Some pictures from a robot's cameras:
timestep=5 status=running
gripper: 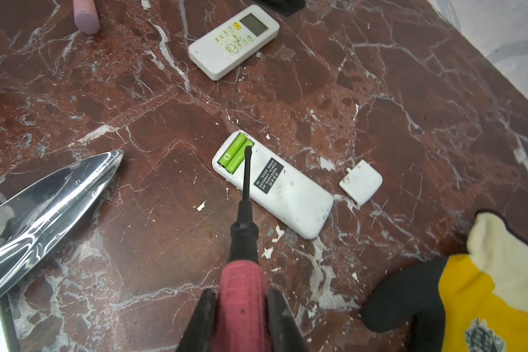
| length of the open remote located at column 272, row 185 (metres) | 0.133 |
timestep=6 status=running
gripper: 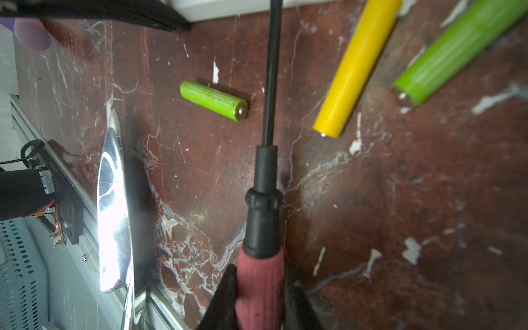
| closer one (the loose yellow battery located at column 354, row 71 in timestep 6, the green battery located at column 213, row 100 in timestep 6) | loose yellow battery |
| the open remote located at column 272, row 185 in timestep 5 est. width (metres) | 0.053 |
